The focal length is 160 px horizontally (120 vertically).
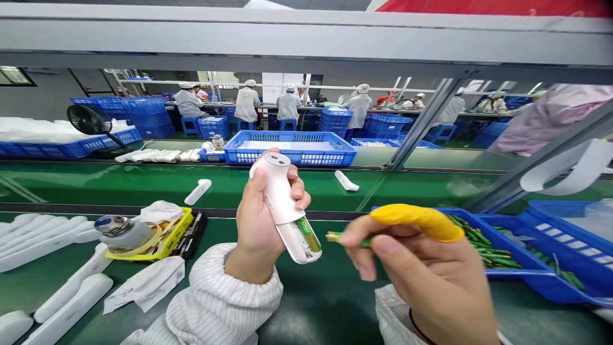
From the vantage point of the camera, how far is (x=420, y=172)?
96.4 centimetres

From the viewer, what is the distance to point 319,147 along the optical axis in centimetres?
107.6

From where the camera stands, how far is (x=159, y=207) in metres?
0.32

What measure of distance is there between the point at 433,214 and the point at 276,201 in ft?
0.37

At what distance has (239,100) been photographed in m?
2.92

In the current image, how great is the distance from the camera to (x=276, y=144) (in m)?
1.02

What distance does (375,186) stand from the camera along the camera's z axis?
2.989ft

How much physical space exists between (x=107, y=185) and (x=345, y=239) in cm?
130.7

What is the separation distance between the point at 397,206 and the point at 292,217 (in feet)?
0.28

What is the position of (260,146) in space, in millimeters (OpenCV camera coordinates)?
(-308, -230, 1012)

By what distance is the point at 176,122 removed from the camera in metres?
3.08

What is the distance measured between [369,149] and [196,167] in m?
1.68

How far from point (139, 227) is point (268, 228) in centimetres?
31.6

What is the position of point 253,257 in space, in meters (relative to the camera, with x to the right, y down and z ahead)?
(-0.049, 0.103, 0.138)

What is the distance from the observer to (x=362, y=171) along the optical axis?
847 mm

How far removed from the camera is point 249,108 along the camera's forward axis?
9.589ft

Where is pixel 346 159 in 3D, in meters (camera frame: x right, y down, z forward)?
(0.178, -0.078, 0.776)
